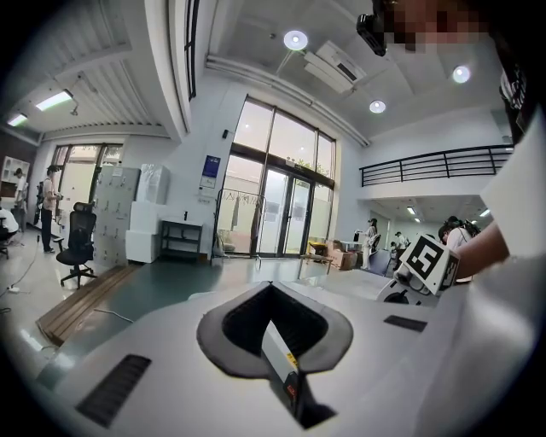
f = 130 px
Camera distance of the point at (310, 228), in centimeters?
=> 366.9 cm
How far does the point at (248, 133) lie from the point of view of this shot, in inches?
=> 109.5 in
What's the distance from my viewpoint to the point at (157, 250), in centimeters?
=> 180.2 cm
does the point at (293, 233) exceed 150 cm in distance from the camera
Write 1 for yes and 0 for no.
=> 1
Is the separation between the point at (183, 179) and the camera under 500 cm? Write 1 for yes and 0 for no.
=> 1
